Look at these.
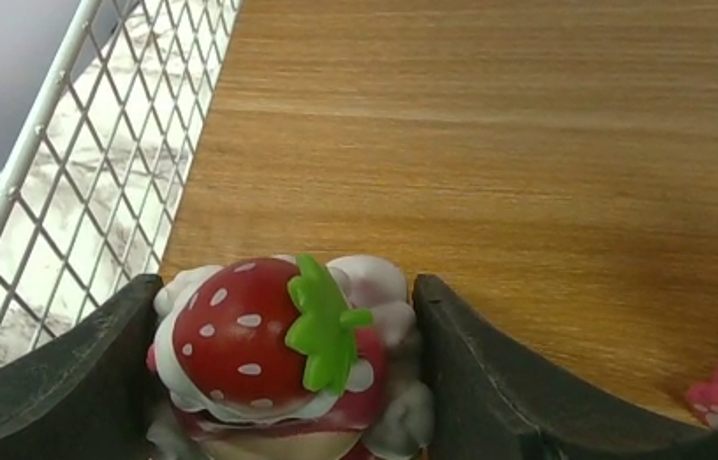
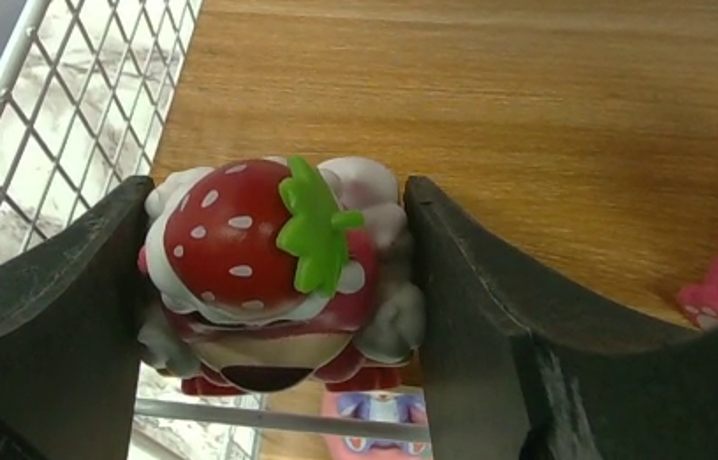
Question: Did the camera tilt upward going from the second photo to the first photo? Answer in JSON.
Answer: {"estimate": "yes"}

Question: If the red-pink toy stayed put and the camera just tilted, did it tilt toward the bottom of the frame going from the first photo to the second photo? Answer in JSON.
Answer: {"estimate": "yes"}

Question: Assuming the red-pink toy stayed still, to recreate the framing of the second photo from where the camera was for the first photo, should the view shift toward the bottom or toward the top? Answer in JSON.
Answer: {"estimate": "toward the bottom"}

